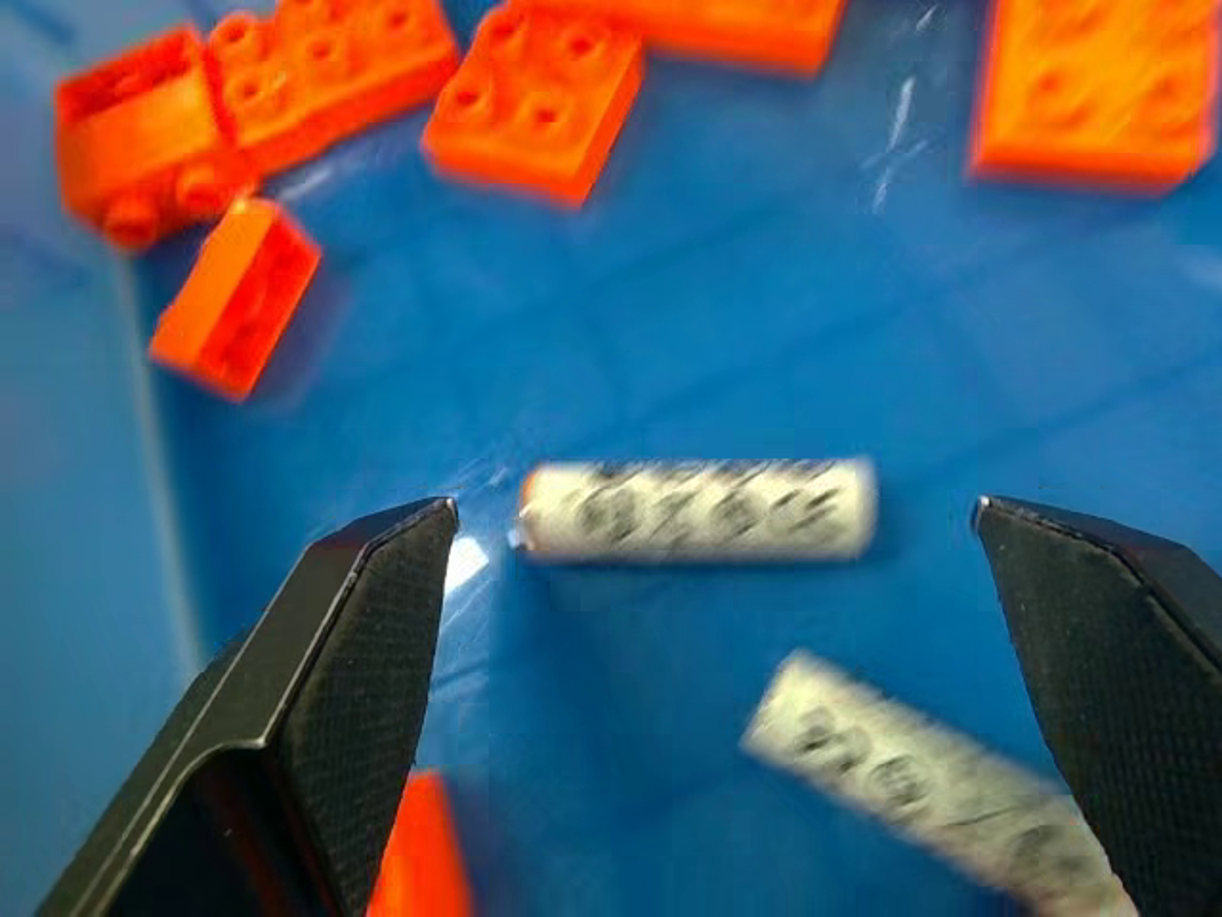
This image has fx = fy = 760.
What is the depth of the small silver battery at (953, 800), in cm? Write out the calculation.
Real size ~ 1.5 cm
Endpoints: (928, 846), (985, 745)
Size in pixels = sqrt((985 - 928)**2 + (846 - 745)**2) = 116 px
Depth = focal length * real size / size in pixels = 760 * 1.5 / 116 = 9.8 cm
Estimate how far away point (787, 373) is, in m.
0.12
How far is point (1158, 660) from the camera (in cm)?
6.7
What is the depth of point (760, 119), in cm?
14.0
